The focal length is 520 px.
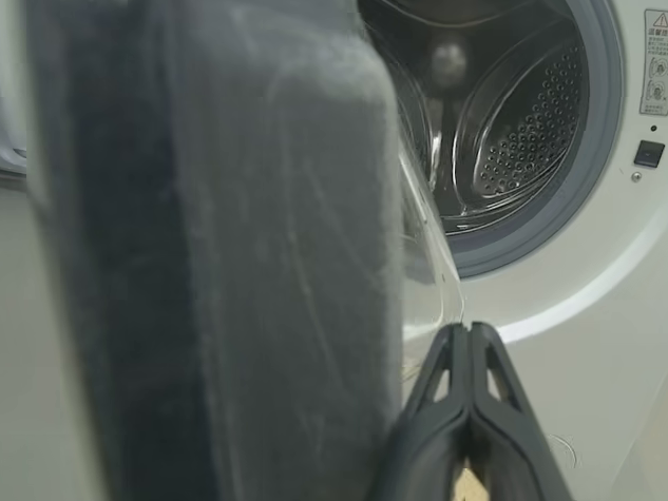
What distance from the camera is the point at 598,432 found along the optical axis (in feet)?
1.763

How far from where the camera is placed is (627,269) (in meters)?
0.441

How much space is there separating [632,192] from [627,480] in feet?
1.530

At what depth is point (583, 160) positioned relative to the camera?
0.424 meters

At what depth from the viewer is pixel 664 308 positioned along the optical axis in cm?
44.7

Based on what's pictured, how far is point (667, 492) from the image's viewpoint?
63.6 centimetres

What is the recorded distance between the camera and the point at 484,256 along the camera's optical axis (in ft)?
1.617

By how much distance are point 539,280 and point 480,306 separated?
0.221 feet

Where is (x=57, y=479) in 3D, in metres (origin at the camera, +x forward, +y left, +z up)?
(0.678, 0.313, -0.266)

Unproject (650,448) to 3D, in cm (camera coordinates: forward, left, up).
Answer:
(70.3, -47.3, -30.5)

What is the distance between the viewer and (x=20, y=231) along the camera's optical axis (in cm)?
119.9

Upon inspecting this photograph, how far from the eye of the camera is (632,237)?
437 mm

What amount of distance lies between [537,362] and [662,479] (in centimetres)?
36.1

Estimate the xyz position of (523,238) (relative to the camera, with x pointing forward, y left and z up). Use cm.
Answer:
(47.3, -17.7, 1.1)

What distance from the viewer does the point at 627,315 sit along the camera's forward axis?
1.511 feet

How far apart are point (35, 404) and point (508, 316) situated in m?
0.636
